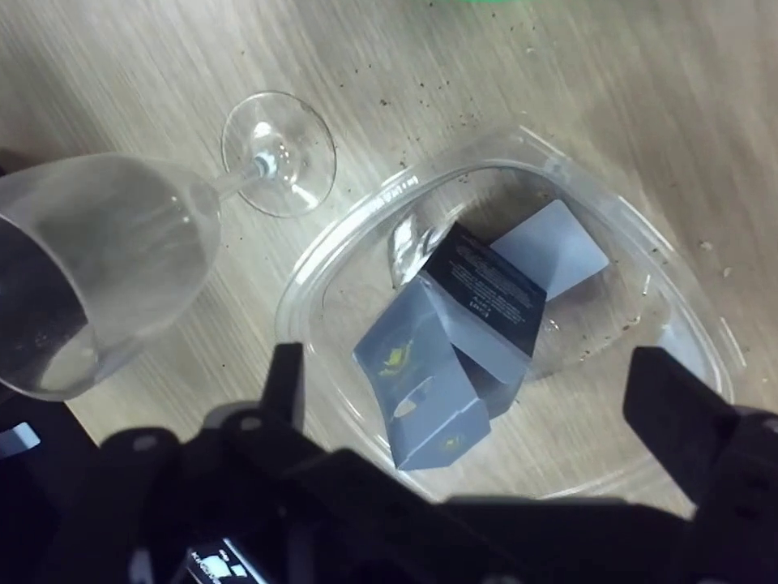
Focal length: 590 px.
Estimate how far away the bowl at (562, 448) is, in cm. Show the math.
Physical size ≈ 26.2 cm
Edges: (350, 211), (649, 482)
Apparent size = √((649 - 350)² + (482 - 211)²) = 404 px
Distance = focal length · physical size / apparent size = 590 · 26.2 / 404 = 38.3 cm
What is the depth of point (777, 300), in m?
0.31
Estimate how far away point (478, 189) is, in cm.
33.9
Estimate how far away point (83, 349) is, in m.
0.23
